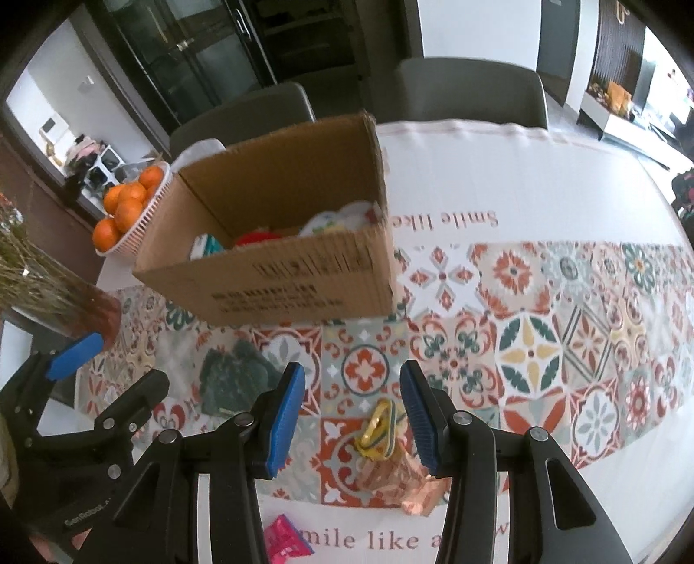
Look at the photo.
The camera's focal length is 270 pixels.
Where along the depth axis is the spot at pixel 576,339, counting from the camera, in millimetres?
About 231 mm.

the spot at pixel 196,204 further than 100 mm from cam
Yes.

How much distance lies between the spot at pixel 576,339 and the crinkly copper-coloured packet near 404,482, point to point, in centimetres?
About 25.1 cm.

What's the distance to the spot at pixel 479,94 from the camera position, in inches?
About 15.7 in.

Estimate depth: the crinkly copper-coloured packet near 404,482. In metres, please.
About 0.191 m.

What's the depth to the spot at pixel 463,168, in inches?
About 14.1 in.

